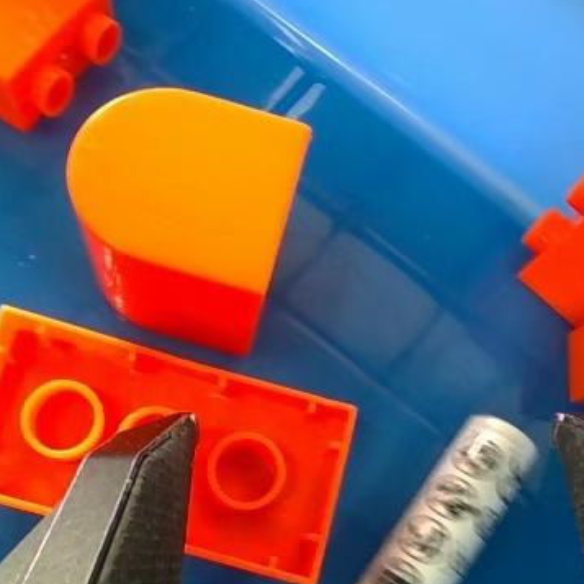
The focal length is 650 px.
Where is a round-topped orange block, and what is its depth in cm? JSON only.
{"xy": [190, 211], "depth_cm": 10.9}
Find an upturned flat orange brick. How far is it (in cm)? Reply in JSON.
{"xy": [126, 380], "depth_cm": 11.8}
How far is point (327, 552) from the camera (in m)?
0.133
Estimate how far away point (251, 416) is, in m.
0.120
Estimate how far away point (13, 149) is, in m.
0.150
